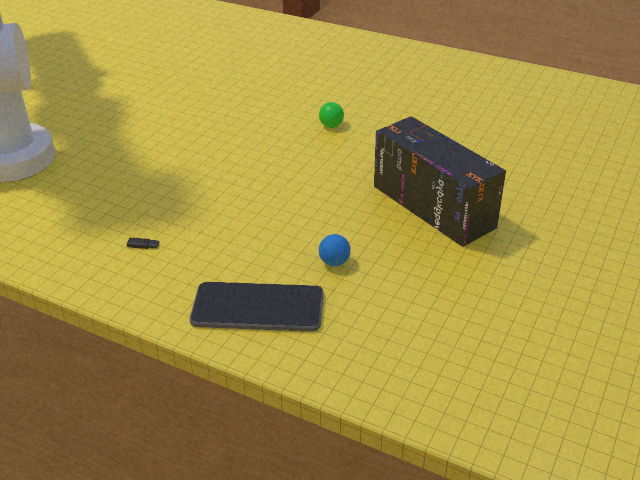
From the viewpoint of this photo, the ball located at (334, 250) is 0.976 m away.
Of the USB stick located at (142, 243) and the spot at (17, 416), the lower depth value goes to the USB stick located at (142, 243).
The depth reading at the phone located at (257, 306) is 0.935 m.
